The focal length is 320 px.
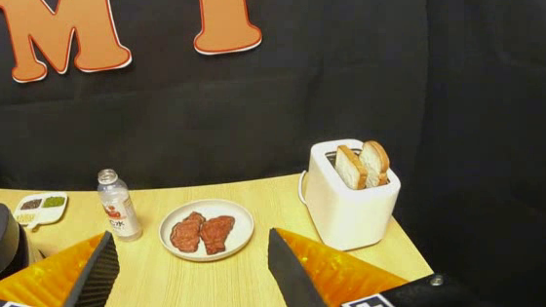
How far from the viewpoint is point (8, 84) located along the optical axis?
23.53 inches

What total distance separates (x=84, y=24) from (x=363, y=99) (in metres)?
0.739

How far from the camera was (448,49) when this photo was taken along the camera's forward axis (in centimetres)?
67.9

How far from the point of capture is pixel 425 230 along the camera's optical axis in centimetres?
86.7

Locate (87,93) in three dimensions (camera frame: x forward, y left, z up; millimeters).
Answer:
(659, 457, 160)

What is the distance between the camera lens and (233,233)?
62.0 centimetres

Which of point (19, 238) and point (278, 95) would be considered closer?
point (19, 238)

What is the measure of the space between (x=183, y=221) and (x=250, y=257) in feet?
0.594

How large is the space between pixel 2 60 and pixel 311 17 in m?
0.827

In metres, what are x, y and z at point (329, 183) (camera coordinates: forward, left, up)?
(0.520, -0.096, -0.059)

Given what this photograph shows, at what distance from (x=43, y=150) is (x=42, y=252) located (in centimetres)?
36.9

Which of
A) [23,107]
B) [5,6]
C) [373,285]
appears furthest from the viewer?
[23,107]

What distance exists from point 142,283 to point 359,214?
15.53 inches

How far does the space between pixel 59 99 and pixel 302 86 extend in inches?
24.84

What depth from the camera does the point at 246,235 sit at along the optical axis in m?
0.609

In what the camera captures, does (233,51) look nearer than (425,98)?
Yes

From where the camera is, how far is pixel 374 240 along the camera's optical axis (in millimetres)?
537

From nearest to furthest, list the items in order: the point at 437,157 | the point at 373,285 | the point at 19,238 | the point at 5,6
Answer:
the point at 373,285
the point at 19,238
the point at 5,6
the point at 437,157

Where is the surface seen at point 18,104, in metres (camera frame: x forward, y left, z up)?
(0.637, 0.693, 0.125)

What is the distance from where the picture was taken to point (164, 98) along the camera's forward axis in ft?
2.327

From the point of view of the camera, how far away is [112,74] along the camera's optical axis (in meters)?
0.649

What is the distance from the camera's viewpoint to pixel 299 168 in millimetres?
891

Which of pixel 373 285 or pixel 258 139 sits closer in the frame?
pixel 373 285
